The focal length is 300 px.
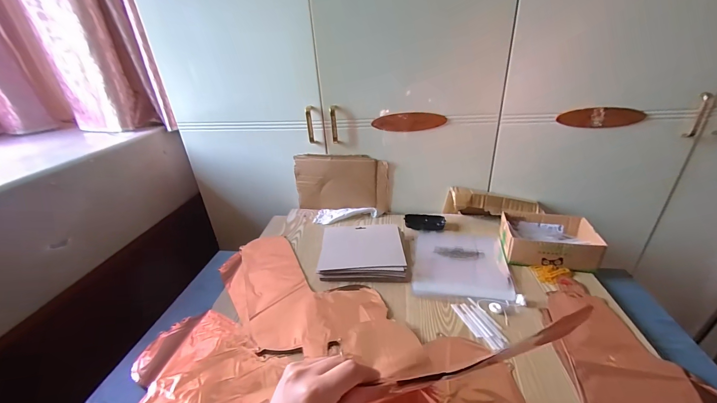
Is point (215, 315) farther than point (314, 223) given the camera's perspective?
No

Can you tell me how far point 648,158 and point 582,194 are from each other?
173 mm

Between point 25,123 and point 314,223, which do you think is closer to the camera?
point 314,223

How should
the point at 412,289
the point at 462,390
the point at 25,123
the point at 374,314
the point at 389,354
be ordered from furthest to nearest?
the point at 25,123 > the point at 412,289 > the point at 374,314 > the point at 389,354 > the point at 462,390

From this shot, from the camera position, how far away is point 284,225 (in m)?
0.906

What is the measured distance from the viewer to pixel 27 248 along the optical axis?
686mm

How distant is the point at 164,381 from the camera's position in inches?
19.55

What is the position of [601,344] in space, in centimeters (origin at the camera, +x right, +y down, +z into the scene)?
(40.3, 23.8, 50.2)

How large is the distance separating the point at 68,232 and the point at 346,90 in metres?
0.822

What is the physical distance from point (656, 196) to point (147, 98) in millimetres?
1680

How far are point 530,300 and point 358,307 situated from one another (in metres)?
0.345

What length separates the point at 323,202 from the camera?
95.7 cm

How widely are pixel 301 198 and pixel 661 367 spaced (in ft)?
2.832

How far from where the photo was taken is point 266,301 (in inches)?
25.09

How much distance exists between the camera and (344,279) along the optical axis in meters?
0.689

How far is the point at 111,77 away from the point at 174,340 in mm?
938

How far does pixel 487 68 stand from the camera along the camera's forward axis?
748mm

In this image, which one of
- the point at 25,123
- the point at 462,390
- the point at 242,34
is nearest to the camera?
the point at 462,390

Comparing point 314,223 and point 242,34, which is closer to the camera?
point 314,223

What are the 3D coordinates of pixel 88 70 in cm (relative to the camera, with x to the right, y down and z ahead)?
(-93.3, -45.3, 104.2)

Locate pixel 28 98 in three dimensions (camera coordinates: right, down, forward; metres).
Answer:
(-1.290, -0.406, 1.182)

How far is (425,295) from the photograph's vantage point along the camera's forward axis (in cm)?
63.3

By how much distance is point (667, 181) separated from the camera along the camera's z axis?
0.817 m
